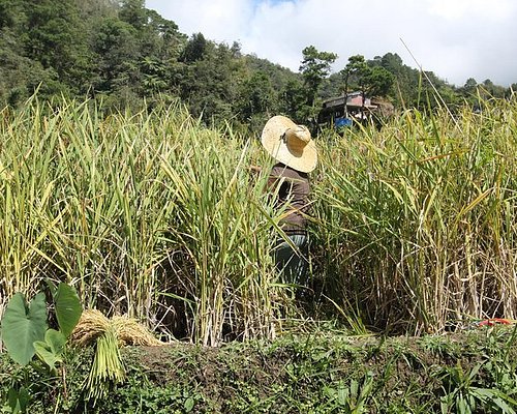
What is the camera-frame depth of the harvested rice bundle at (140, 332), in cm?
206.6
